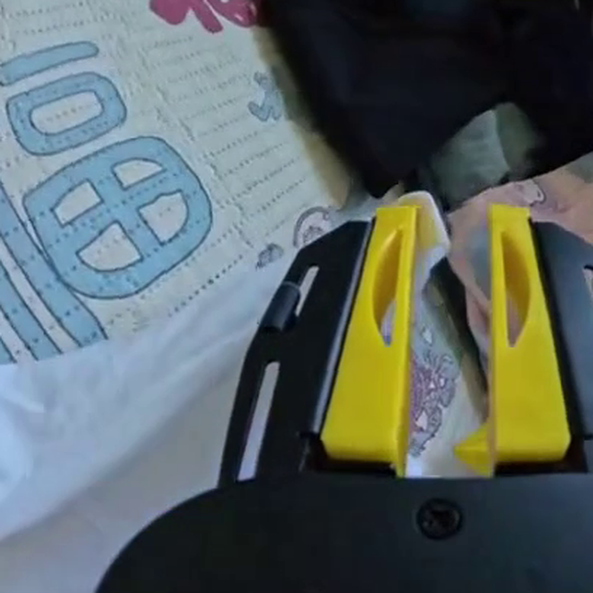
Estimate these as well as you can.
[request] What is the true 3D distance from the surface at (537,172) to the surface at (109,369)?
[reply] Close to 39.1 centimeters.
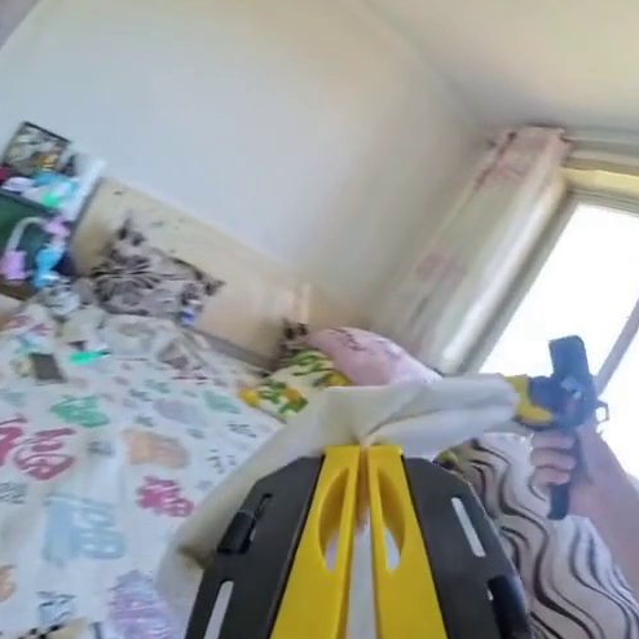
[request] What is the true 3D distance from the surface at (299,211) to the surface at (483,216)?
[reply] Close to 116.5 centimeters.
